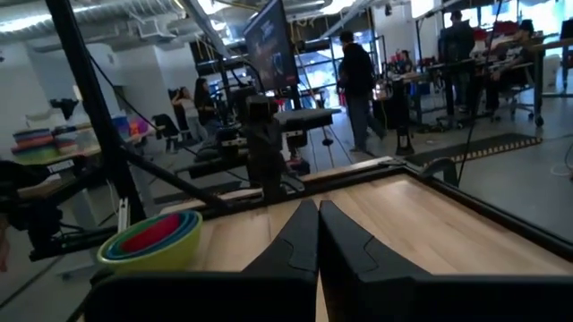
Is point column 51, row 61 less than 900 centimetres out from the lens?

Yes.

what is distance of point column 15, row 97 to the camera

Roughly 372 centimetres.

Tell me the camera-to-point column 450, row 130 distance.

Roughly 408 centimetres.

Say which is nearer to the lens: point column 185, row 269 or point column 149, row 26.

Point column 185, row 269.

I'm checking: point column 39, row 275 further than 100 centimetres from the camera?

Yes.

